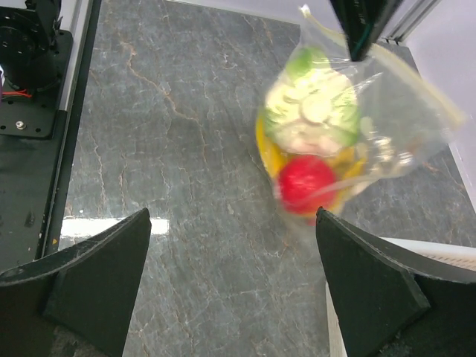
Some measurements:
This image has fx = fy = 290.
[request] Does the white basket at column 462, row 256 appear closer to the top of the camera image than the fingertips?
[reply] No
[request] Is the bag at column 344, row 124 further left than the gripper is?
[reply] No
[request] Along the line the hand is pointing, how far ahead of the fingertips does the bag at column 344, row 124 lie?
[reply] About 18 cm
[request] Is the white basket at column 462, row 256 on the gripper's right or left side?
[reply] Right
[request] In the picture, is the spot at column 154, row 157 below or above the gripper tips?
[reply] Above
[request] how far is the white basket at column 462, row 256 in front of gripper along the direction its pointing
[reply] About 8 cm
